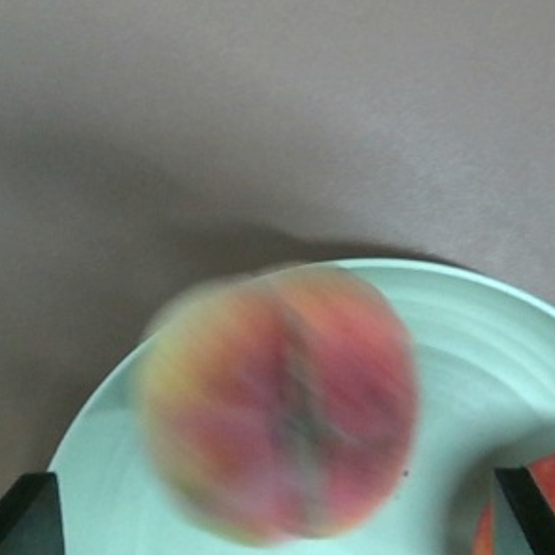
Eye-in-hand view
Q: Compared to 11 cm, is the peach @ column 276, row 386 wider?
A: No.
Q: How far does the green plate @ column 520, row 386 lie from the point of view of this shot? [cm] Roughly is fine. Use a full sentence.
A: From the viewpoint of this photo, the green plate @ column 520, row 386 is 26 cm away.
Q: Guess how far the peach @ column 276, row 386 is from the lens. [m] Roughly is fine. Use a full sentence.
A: In this image, the depth of the peach @ column 276, row 386 is roughly 0.20 m.
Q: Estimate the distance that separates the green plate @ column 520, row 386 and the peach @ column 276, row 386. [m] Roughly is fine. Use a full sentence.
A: The straight-line distance between the green plate @ column 520, row 386 and the peach @ column 276, row 386 is 0.10 m.
